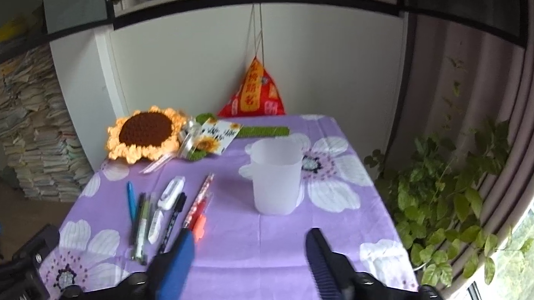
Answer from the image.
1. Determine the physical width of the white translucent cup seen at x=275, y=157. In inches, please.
Probably around 2.6 in.
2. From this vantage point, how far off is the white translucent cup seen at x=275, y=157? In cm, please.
I'd say 34.9 cm.
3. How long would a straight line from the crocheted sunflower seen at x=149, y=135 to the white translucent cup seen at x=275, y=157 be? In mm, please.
Close to 279 mm.
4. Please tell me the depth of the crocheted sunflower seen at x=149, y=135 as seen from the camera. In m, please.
Its depth is about 0.461 m.
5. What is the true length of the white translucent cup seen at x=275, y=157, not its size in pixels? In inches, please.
I'd say 4.5 in.
